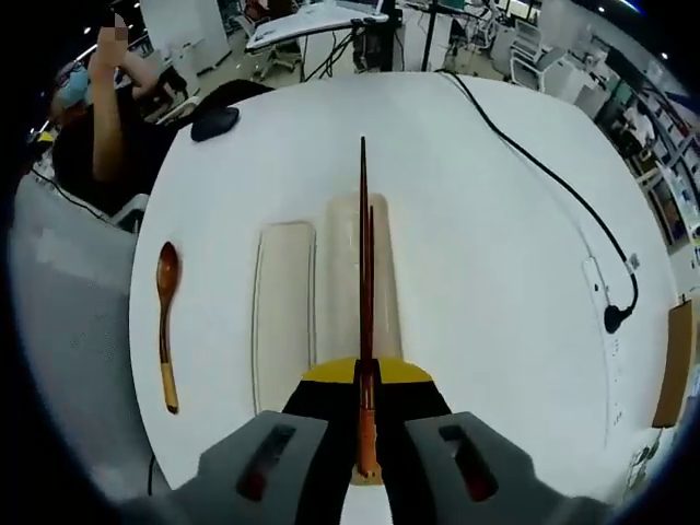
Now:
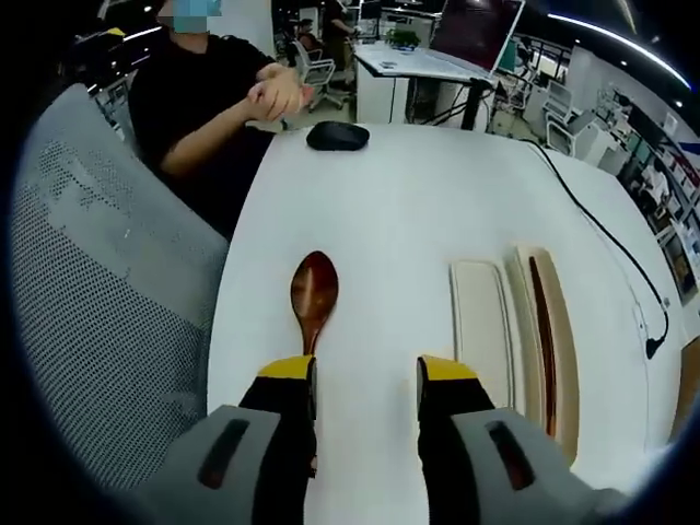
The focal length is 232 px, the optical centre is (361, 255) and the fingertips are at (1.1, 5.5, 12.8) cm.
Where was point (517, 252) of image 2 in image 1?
[331, 205]
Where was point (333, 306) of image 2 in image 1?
[177, 282]
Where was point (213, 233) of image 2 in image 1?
[126, 234]
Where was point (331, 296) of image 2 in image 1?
[174, 275]
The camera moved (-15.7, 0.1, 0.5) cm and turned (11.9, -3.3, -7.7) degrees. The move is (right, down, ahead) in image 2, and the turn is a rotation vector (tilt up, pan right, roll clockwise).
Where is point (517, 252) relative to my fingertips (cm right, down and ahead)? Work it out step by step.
Same point in image 1: (331, 205)
Lens distortion: too large to triangulate
Estimated depth ~ 19.7 cm
Right of the camera ~ 15.9 cm
Down from the camera ~ -0.4 cm
Offset = (right, down, depth) - fingertips = (15.9, -0.4, 19.7) - (1.1, 5.5, 12.8) = (14.8, -5.9, 6.9) cm
Between the fingers? no
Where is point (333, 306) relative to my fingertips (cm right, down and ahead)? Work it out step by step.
Same point in image 1: (177, 282)
Lens distortion: too large to triangulate
Estimated depth ~ 17.7 cm
Right of the camera = (x - centre x) * depth / focal length = (333 - 361) * 17.7 / 232 = -2.1 cm
Down from the camera = (y - centre y) * depth / focal length = (306 - 255) * 17.7 / 232 = 3.9 cm
Offset = (right, down, depth) - fingertips = (-2.1, 3.9, 17.7) - (1.1, 5.5, 12.8) = (-3.2, -1.6, 4.9) cm
Between the fingers? no
